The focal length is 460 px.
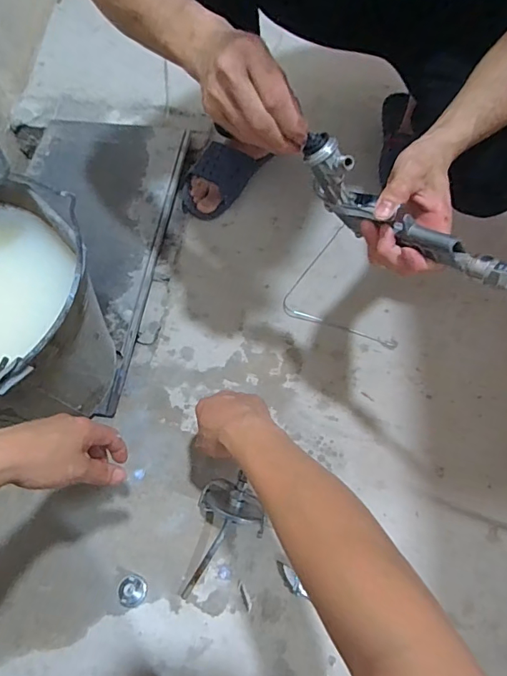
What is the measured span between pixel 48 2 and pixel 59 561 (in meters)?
1.30

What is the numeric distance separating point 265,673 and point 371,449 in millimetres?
328

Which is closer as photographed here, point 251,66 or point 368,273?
point 251,66

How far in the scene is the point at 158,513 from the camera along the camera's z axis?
65.5 cm

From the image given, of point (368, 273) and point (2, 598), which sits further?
point (368, 273)

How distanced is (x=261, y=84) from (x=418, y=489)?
55.4cm

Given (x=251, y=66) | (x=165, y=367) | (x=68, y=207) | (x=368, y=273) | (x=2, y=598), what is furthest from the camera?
(x=368, y=273)

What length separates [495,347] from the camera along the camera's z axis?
0.76 metres

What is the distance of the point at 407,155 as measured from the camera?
442 millimetres

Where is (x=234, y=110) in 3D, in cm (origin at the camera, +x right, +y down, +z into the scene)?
(-1.7, -20.0, 42.0)

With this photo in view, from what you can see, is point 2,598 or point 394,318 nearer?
point 2,598

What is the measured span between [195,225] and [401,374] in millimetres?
473

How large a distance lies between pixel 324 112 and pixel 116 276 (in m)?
0.59

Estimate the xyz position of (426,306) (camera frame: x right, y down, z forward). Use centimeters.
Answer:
(29.9, -5.3, 80.6)

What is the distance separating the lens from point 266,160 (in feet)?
3.10

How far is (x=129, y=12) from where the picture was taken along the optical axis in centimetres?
49.2

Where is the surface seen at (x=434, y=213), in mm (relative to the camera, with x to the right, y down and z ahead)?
(168, -115, 437)

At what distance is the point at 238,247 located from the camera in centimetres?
87.7

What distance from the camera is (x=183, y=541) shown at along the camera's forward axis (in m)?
0.63

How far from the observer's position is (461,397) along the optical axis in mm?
721

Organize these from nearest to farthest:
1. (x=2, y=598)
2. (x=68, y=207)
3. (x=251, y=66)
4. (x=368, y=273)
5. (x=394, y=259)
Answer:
(x=251, y=66) < (x=394, y=259) < (x=68, y=207) < (x=2, y=598) < (x=368, y=273)

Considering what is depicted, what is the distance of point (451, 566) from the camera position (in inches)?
23.92

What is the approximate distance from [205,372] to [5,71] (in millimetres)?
826
